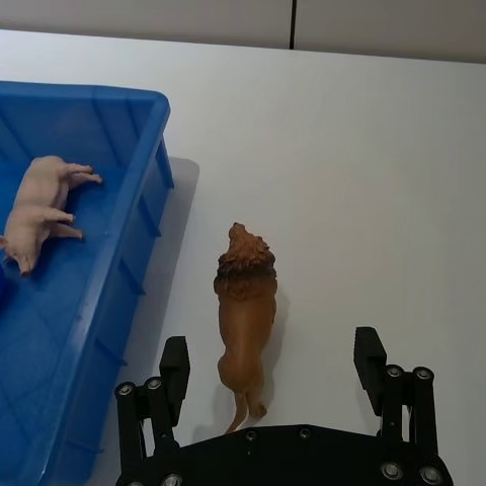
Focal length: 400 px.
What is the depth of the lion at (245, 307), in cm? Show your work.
True size: about 9.8 cm
Endpoints: (245, 228), (245, 419)
Size in pixels = 419 - 228 = 191 px
Distance = focal length * true size / size in pixels = 400 * 9.8 / 191 = 20.5 cm
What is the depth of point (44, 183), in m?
0.274
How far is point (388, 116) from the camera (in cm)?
35.9
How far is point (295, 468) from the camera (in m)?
0.101
